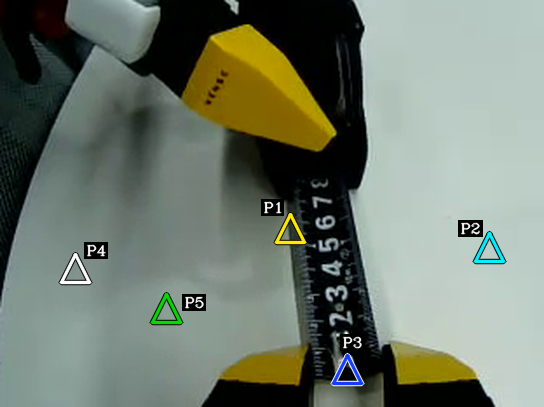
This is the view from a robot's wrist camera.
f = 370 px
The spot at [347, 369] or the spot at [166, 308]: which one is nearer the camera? spot at [347, 369]
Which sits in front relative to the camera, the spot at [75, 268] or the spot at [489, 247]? spot at [489, 247]
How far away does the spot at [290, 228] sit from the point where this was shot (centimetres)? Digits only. 16.1
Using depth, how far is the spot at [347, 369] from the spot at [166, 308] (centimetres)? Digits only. 8.1
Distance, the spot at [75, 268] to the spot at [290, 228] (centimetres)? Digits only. 11.4
